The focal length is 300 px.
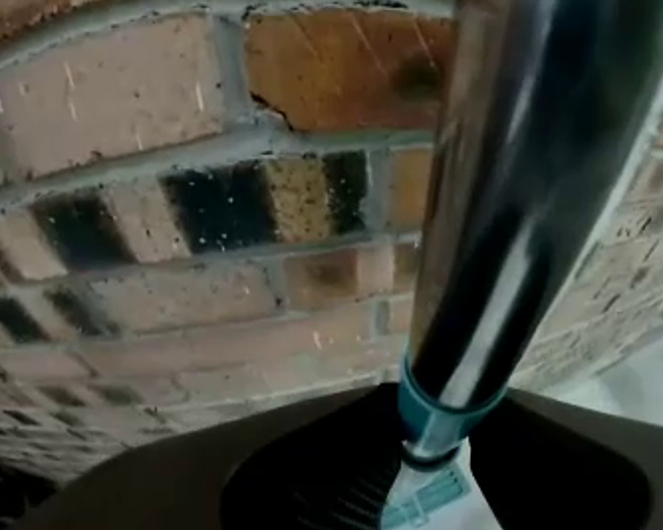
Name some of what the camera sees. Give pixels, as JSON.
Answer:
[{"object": "mop pole", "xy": [564, 44]}]

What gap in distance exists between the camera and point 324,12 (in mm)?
91

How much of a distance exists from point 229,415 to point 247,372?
112 millimetres

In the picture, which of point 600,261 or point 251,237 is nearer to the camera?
point 251,237

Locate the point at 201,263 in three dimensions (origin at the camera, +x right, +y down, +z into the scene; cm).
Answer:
(-7.3, -0.1, 17.2)

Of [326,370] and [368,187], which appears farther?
[326,370]

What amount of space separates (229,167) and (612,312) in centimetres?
59.9

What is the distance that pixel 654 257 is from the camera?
0.865 feet

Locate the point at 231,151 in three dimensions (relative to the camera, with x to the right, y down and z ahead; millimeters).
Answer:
(-45, -48, 128)

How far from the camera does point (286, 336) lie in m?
0.24

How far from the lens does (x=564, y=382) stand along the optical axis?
0.67 m

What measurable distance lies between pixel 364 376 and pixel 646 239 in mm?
375

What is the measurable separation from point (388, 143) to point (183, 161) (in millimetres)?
91

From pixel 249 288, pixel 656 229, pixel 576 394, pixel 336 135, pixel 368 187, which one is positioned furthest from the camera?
pixel 576 394

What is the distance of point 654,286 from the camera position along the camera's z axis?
0.35 m

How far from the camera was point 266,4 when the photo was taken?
0.292 feet

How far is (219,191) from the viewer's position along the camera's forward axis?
0.463 ft

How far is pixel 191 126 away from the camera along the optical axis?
11.9cm
